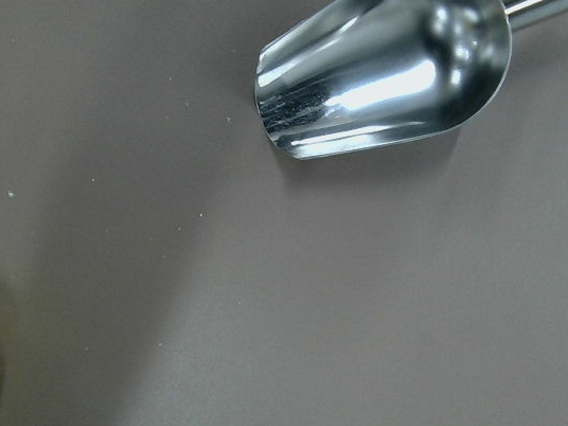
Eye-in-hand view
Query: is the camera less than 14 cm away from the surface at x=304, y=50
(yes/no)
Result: No
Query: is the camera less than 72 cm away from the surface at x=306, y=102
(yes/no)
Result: Yes
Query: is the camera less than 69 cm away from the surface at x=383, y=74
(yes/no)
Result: Yes
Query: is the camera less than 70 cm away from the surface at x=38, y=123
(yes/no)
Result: Yes
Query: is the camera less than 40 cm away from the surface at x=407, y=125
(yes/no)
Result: Yes
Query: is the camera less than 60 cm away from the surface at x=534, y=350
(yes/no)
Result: Yes
